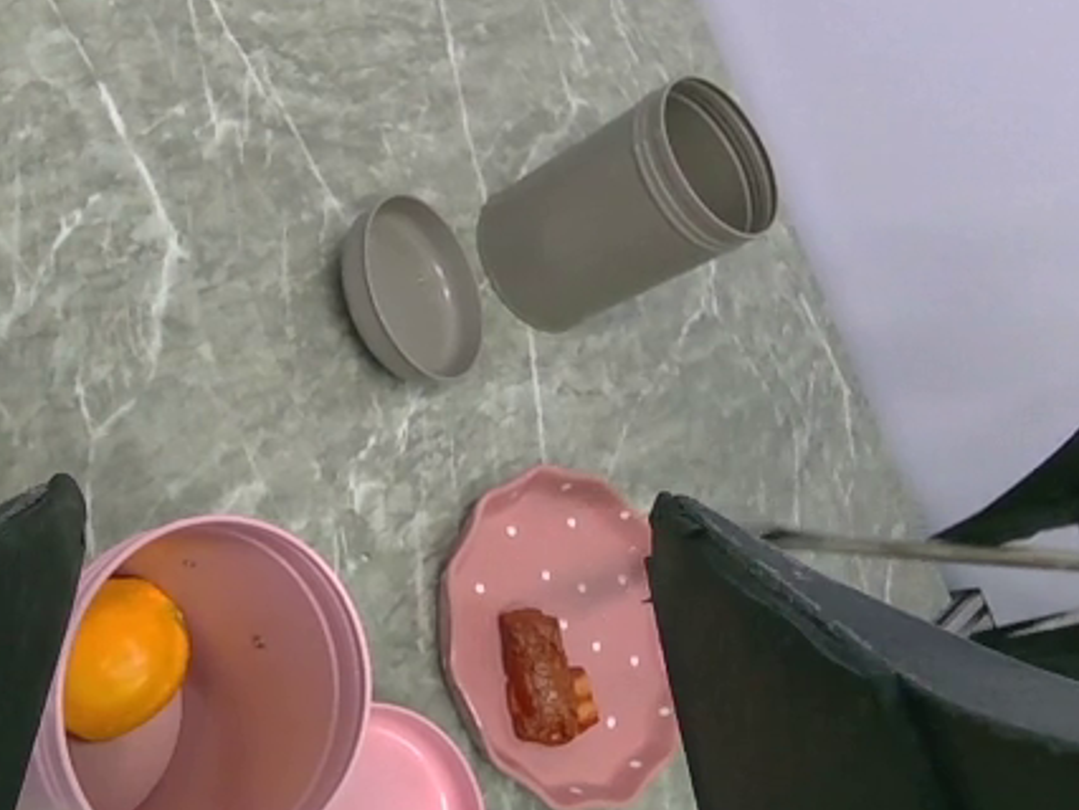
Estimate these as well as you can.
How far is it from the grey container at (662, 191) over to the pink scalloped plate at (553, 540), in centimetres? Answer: Looks like 21.4 cm.
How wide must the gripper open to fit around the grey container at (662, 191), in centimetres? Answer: Best guess: 9.6 cm.
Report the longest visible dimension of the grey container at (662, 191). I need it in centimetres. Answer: 18.2 cm end to end.
